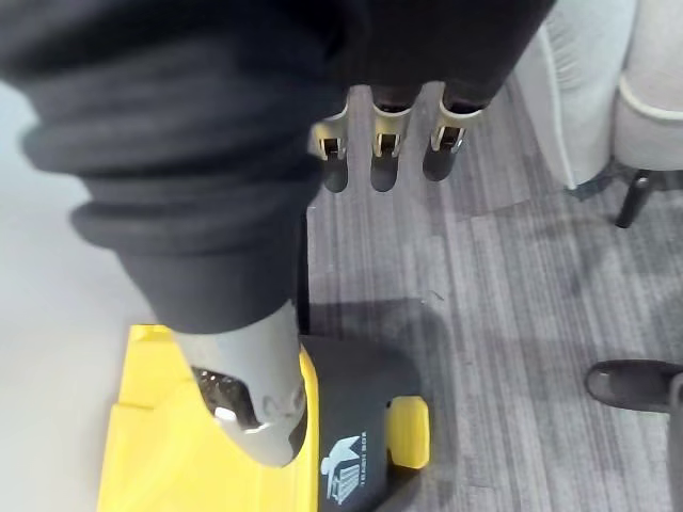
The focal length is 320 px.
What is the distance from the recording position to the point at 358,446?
0.42m

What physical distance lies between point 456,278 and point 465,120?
1.874ft

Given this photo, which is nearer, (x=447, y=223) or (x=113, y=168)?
(x=113, y=168)

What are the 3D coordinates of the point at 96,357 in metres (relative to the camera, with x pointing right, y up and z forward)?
(-0.341, -0.135, 0.465)

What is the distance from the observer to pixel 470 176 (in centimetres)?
69.2

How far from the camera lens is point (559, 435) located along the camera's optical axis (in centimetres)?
51.1

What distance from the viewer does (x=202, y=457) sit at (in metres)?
0.33

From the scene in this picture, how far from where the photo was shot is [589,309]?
531 mm

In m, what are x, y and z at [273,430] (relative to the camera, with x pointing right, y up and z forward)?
(-0.013, -0.036, 0.070)

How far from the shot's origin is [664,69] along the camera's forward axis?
0.25m

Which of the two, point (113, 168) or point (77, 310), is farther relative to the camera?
point (77, 310)

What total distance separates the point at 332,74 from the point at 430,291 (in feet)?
2.20

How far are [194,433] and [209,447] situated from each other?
0.03 meters

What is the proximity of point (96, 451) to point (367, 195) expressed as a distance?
2.377ft

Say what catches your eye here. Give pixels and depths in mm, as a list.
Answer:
- pale armchair (641, 86): 264 mm

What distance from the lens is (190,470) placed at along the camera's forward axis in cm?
33.8

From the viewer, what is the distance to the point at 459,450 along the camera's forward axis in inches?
22.88
